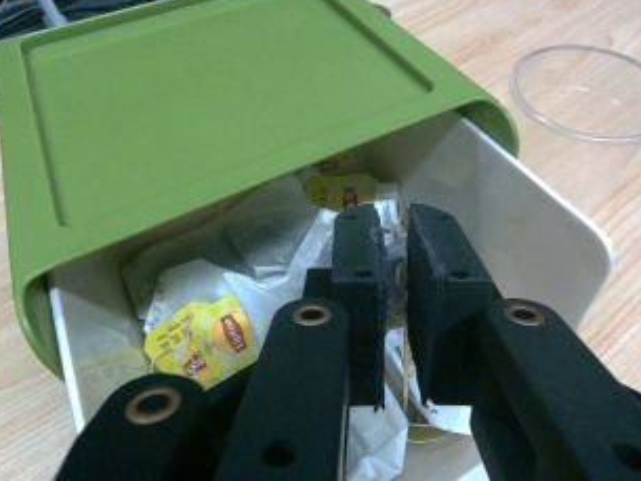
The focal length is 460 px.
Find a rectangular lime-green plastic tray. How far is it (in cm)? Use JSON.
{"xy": [171, 99], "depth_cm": 15.3}
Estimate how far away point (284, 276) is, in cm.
17.3
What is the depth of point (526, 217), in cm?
14.5
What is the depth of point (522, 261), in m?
0.156
